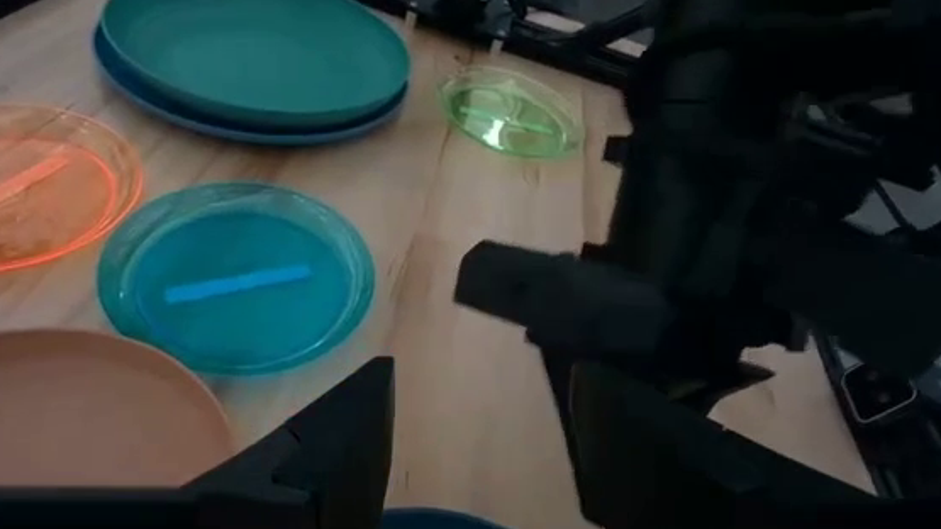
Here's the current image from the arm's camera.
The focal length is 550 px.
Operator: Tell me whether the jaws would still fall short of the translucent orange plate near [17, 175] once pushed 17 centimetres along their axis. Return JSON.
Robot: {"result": true}
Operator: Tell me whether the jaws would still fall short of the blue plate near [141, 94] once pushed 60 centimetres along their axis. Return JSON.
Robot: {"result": false}
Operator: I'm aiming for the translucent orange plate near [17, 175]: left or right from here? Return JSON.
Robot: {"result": "left"}
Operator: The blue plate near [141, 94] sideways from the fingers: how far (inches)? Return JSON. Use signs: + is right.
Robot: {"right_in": -9.2}
